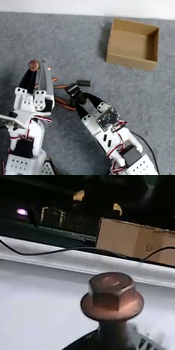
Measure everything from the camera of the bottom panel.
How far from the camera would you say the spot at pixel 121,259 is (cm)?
45 cm

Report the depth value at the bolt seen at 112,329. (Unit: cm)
11 cm

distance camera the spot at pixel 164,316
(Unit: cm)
48 cm

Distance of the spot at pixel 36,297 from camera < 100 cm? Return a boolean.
True

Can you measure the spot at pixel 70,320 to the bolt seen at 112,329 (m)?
0.36 m

